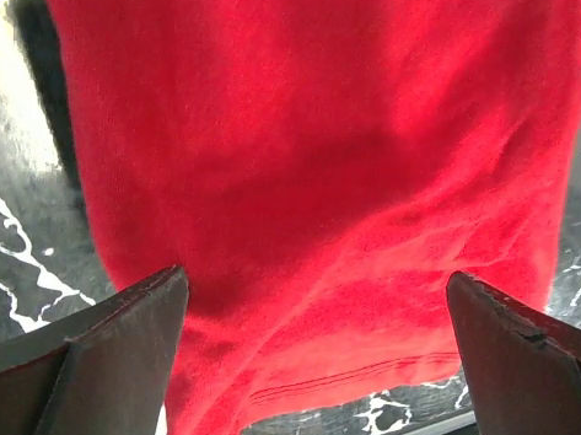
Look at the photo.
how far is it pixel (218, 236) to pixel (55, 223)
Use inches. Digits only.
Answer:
2.0
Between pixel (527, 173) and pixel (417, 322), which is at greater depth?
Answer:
pixel (417, 322)
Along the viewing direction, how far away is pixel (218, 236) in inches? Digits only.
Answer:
6.1
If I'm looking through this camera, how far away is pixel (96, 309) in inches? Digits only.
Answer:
4.3
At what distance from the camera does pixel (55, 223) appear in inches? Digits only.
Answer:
6.0
